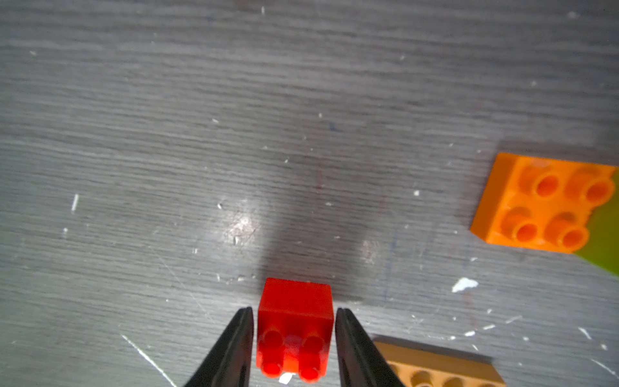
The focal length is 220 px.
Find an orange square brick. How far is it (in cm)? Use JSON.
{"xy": [542, 195], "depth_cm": 7.3}
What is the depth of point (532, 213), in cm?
7.7
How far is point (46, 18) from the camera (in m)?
0.08
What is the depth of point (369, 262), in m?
0.10
